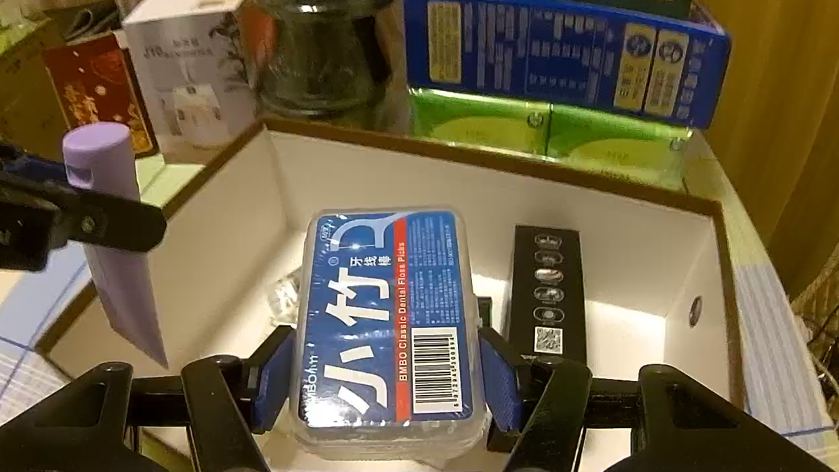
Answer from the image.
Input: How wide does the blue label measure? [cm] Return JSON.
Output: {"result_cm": 4.3}
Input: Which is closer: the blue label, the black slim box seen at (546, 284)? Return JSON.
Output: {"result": "blue label"}
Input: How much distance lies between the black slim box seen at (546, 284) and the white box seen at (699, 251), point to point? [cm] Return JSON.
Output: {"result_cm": 11.9}
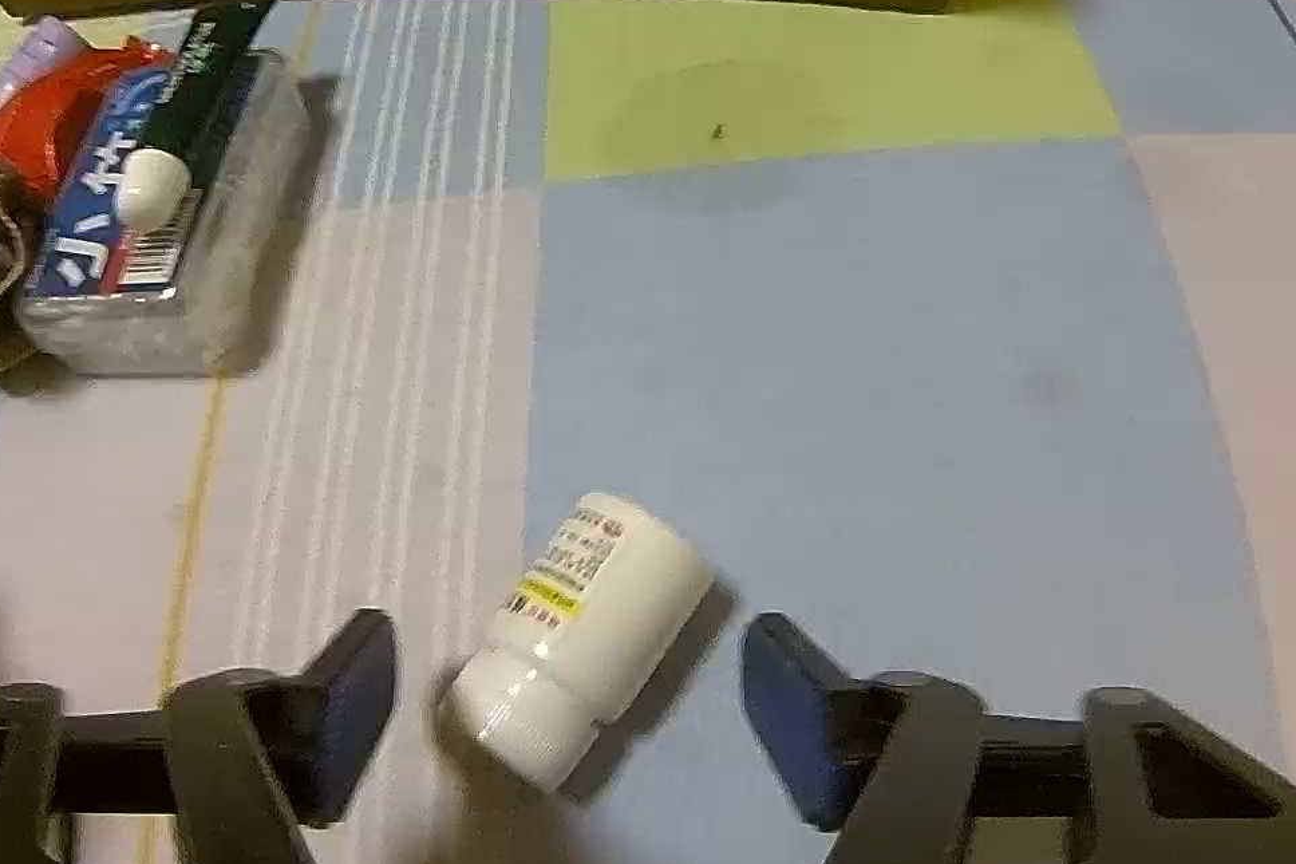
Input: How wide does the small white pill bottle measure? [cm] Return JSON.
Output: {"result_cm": 2.7}
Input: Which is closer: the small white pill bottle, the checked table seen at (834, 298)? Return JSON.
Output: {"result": "small white pill bottle"}
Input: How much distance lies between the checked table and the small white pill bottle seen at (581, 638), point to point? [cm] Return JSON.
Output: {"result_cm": 9.7}
